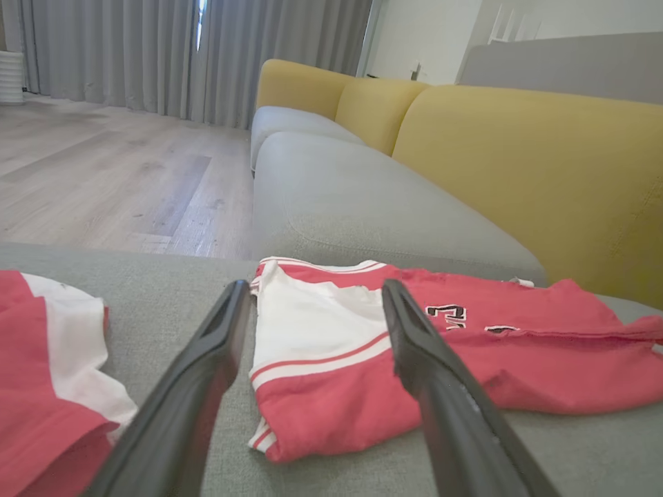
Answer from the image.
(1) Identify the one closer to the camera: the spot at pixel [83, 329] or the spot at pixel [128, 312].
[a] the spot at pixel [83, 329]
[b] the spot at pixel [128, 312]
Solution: a
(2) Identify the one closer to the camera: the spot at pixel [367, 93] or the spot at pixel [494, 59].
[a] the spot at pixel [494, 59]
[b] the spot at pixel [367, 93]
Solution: a
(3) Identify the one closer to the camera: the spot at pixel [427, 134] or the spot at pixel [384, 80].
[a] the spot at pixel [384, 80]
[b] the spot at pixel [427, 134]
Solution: b
